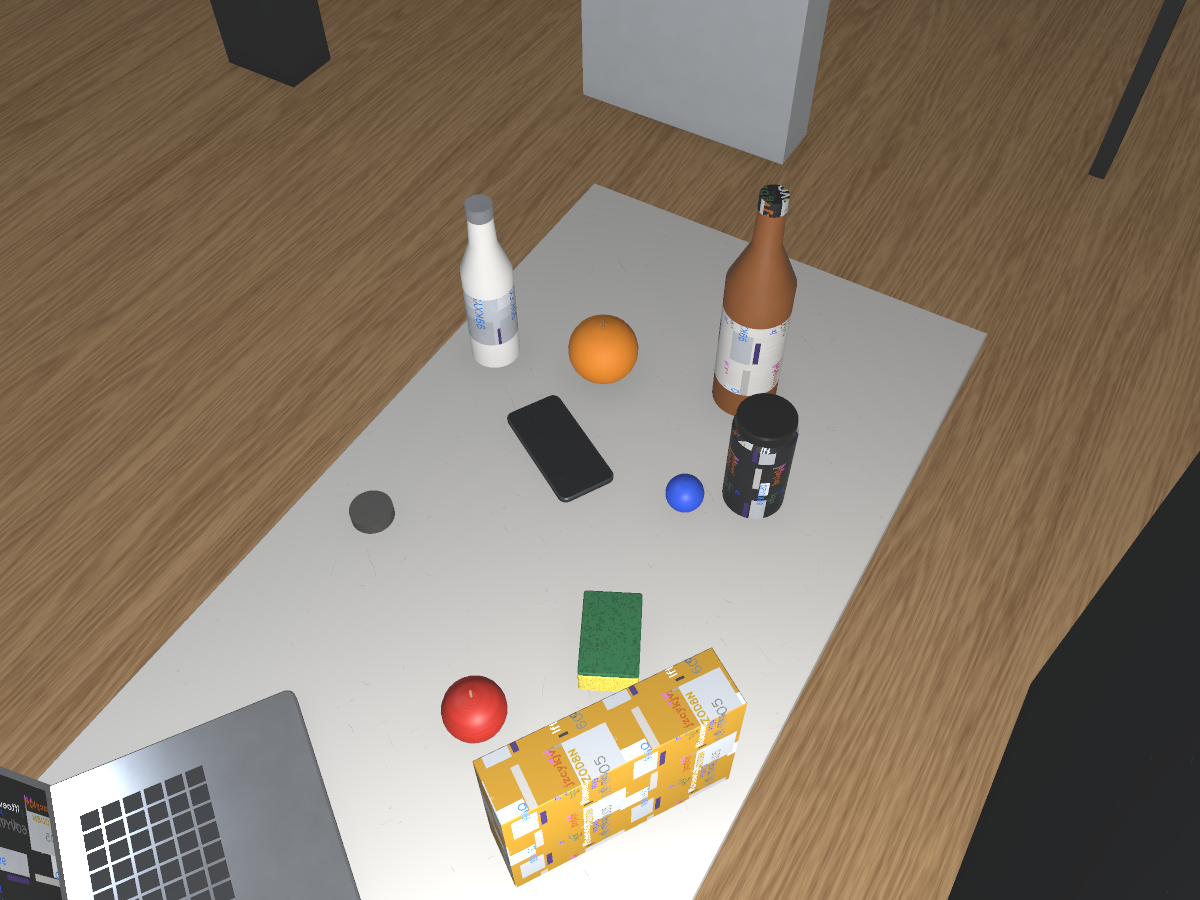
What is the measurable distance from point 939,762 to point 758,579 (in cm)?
82.7

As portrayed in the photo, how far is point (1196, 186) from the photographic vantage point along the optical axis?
263.9 centimetres

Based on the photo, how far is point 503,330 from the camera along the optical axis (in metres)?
1.269

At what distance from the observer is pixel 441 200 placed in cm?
262.3

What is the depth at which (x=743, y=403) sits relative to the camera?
3.583 feet

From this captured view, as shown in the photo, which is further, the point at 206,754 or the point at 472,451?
the point at 472,451

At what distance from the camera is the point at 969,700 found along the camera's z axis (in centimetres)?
182.2

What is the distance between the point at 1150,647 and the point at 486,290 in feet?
2.609

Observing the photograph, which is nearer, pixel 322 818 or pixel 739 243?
pixel 322 818

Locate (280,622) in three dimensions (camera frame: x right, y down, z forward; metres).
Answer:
(-0.330, 0.178, 1.104)

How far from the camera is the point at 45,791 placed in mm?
978

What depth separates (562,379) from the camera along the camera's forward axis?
130.3 centimetres

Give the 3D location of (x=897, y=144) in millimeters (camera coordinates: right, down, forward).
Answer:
(765, -785, 2746)

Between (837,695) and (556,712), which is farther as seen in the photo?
(837,695)

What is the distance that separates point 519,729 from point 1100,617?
87.2 centimetres

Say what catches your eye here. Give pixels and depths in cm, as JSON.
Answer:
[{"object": "ball", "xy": [684, 493], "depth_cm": 115.2}]

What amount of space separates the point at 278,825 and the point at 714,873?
888 millimetres

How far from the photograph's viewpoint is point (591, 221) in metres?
1.479
